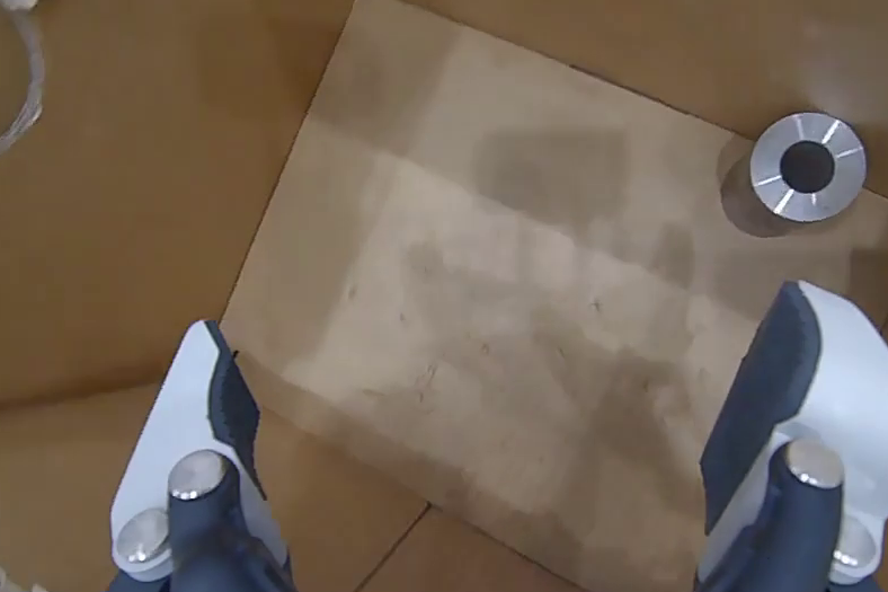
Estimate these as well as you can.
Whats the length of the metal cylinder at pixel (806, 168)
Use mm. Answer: 59
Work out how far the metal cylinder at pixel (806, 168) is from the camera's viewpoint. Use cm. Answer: 19.9
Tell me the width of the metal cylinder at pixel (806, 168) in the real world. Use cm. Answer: 4.0
